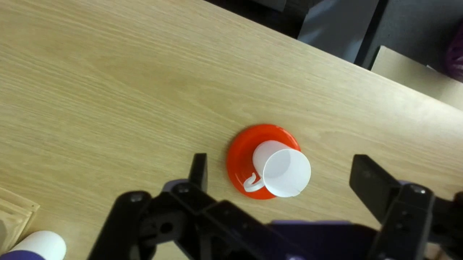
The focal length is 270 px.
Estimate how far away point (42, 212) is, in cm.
44.3
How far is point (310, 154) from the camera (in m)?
0.493
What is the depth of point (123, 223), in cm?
9.2
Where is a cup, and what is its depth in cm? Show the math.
Position in the image: (282, 164)
Edge pixels: (272, 193), (288, 146)
Size in the image = √((288 − 272)² + (193 − 146)²) = 50 px
Actual size ≈ 7.3 cm
Distance = focal length × actual size ÷ size in the image = 270 × 7.3 ÷ 50 = 39.4 cm
